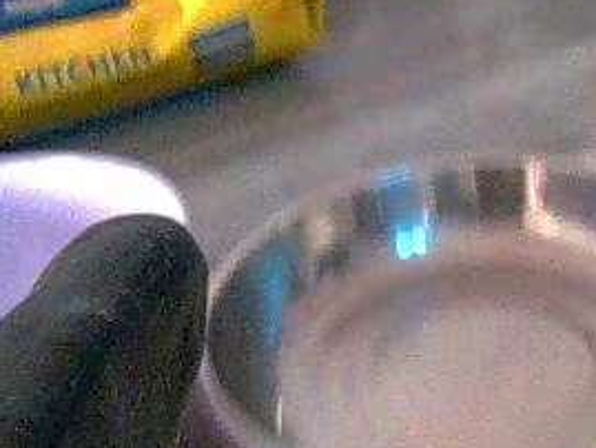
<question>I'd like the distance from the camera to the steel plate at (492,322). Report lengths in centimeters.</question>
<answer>26.2 cm.</answer>
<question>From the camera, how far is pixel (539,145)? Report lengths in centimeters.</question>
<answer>36.7 cm.</answer>
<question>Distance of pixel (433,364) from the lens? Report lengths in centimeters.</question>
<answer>25.1 cm.</answer>
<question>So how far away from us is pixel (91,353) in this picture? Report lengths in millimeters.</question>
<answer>75 mm.</answer>
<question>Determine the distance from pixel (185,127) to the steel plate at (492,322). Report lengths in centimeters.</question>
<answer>22.9 cm.</answer>
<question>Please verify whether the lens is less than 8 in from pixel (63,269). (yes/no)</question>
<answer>Yes.</answer>
